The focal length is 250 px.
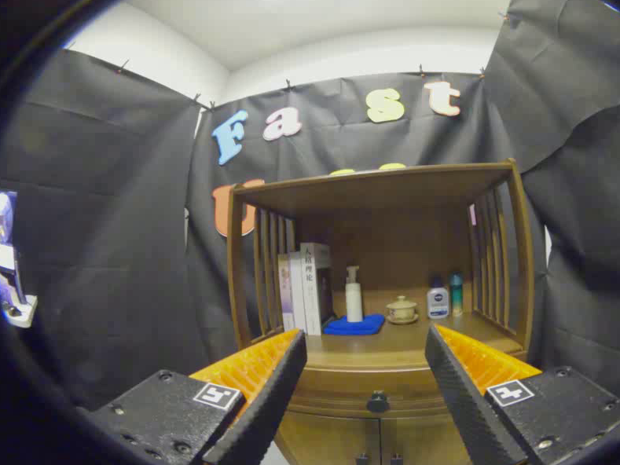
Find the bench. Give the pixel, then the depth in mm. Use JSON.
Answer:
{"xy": [398, 345], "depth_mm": 461}

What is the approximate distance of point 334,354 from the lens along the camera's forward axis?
1.475 ft

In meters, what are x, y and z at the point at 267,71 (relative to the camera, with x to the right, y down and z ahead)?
(-0.602, -2.014, 2.220)

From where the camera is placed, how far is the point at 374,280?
28.00 inches

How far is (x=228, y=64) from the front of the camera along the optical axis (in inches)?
96.35

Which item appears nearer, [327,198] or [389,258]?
[327,198]

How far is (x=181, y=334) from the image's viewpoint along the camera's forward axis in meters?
1.019

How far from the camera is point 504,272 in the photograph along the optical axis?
0.423 metres

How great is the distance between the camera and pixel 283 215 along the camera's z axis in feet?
2.378

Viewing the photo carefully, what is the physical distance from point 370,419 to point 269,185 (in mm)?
537

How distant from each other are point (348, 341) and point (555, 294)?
85.5 cm

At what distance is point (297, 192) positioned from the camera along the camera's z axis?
1.710 ft

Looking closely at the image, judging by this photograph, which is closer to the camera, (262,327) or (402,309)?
(262,327)

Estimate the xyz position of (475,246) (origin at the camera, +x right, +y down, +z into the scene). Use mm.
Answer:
(456, 46, 598)

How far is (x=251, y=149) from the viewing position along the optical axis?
1.398 meters

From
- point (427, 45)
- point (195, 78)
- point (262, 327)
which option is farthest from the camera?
point (195, 78)

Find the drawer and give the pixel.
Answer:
(367,402)

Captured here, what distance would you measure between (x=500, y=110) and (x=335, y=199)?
46.92 inches

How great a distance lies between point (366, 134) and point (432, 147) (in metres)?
0.359
